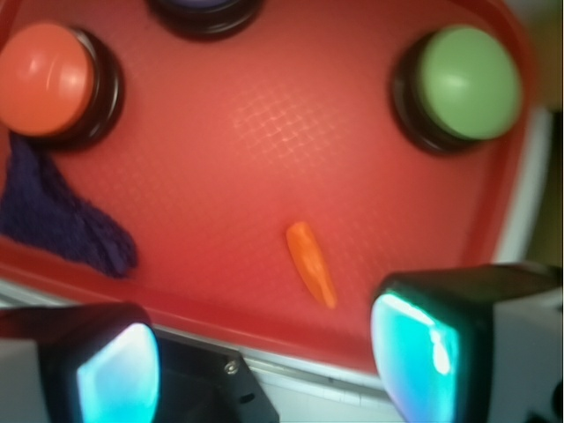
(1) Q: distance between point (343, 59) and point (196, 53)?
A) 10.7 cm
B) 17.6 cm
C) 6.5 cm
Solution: A) 10.7 cm
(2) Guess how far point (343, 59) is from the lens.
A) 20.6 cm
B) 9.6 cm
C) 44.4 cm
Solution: A) 20.6 cm
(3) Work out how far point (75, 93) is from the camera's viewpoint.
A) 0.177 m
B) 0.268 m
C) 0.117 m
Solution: A) 0.177 m
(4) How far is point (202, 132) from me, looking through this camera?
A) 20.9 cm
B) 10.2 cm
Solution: A) 20.9 cm
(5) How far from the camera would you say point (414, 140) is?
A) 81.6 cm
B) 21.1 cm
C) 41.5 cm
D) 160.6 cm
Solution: B) 21.1 cm
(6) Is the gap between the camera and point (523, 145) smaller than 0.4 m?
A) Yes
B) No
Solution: A) Yes
